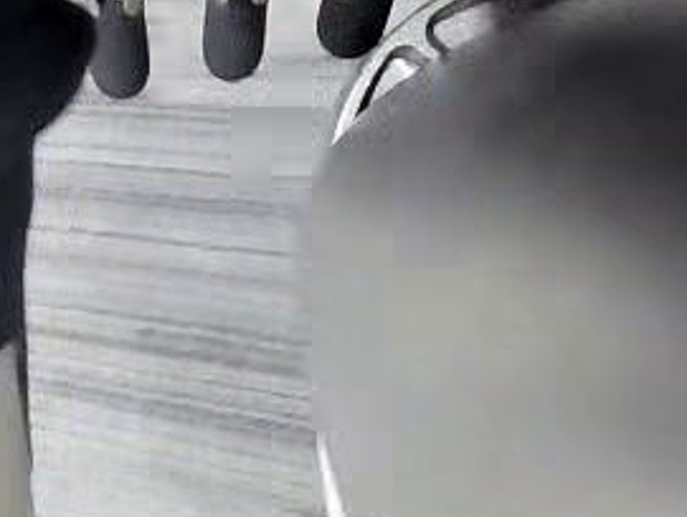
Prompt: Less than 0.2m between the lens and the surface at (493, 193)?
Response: yes

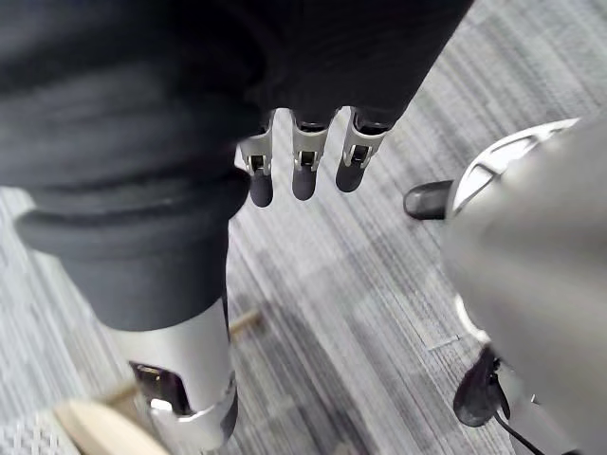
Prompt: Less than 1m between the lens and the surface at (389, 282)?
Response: yes

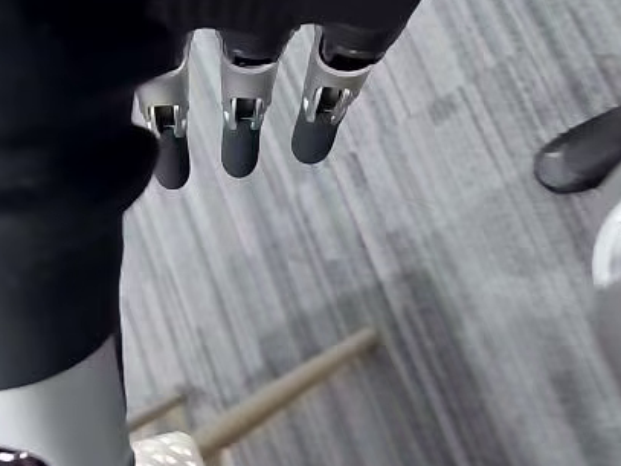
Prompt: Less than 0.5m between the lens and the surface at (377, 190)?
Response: no

